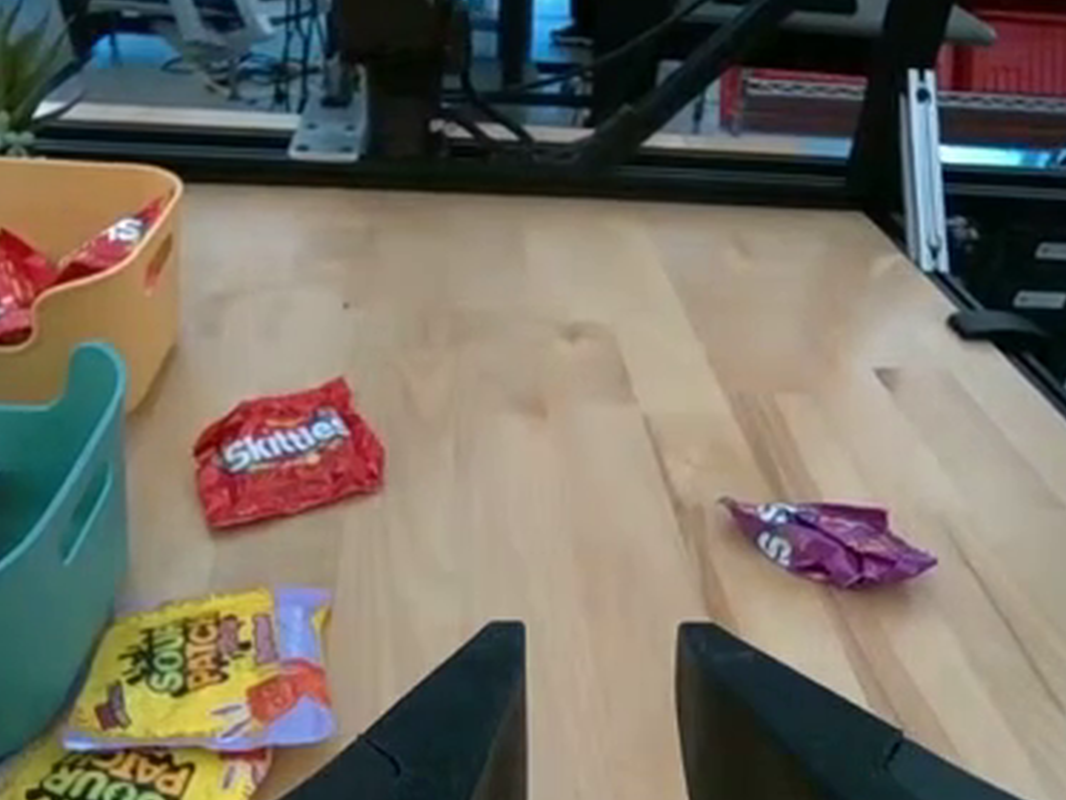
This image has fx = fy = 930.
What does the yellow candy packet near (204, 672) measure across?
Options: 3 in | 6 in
3 in
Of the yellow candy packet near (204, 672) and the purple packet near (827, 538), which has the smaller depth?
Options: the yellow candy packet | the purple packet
the yellow candy packet
